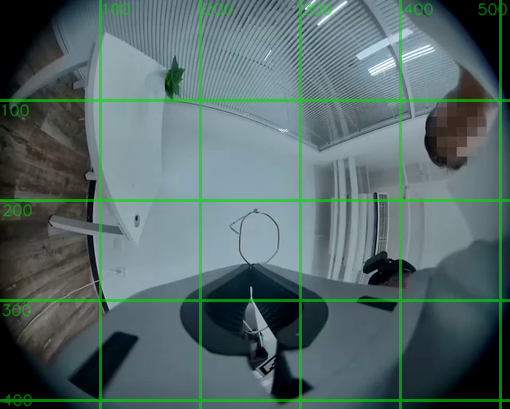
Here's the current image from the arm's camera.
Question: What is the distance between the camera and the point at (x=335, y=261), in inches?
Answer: Approx. 49.3in

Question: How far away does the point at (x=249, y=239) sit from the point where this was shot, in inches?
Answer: Approx. 43.0in

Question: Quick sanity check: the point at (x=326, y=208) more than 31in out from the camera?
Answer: Yes

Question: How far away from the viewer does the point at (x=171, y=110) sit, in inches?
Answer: Approx. 25.5in

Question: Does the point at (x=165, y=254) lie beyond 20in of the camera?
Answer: Yes

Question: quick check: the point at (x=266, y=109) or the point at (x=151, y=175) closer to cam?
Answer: The point at (x=151, y=175)

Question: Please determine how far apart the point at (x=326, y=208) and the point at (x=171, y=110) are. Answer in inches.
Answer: Approx. 82.8in

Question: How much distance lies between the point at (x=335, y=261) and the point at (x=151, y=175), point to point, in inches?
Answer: Approx. 77.2in

